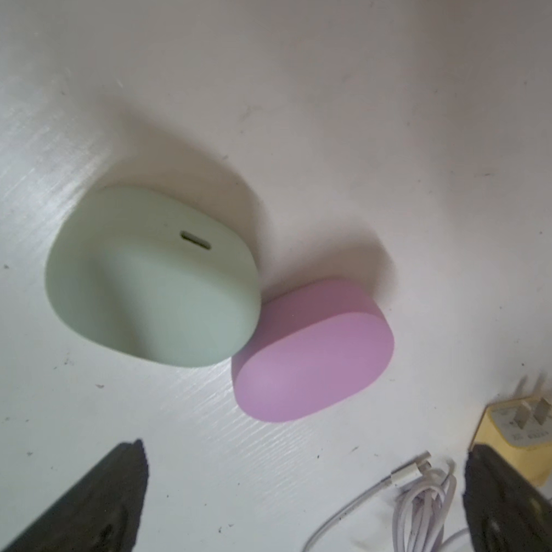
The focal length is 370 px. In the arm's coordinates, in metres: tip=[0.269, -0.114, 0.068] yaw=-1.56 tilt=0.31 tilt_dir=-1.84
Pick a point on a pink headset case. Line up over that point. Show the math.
Pink headset case: at (319, 350)
Where the gripper would land: (275, 362)
Offset right in the image ≈ 0.015 m
Offset up in the image ≈ 0.002 m
Image right, in the arm's axes = (cos(yaw), sin(yaw)) = (cos(-1.56), sin(-1.56)) = (0.011, -1.000)
Image up, in the arm's axes = (-sin(yaw), cos(yaw)) = (1.000, 0.011)
Move = offset right × image right + offset up × image up = 0.015 × (0.011, -1.000) + 0.002 × (1.000, 0.011) = (0.002, -0.015) m
Target = tip + move = (0.269, -0.114) + (0.002, -0.015) = (0.271, -0.129) m
Length of the move = √(0.002² + (-0.015)²) = 0.015 m
Lined up before moving (within 0.02 m)? 0.015 < 0.02, so yes
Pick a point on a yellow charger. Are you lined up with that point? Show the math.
Yellow charger: at (523, 431)
Where the gripper would land: (275, 362)
Offset right in the image ≈ 0.134 m
Offset up in the image ≈ -0.089 m
Image right, in the arm's axes = (cos(yaw), sin(yaw)) = (cos(-1.56), sin(-1.56)) = (0.011, -1.000)
Image up, in the arm's axes = (-sin(yaw), cos(yaw)) = (1.000, 0.011)
Move = offset right × image right + offset up × image up = 0.134 × (0.011, -1.000) + (-0.089) × (1.000, 0.011) = (-0.088, -0.135) m
Target = tip + move = (0.269, -0.114) + (-0.088, -0.135) = (0.181, -0.249) m
Length of the move = √((-0.088)² + (-0.135)²) = 0.161 m
Lined up (within 0.02 m)? 0.161 ≥ 0.02, so no
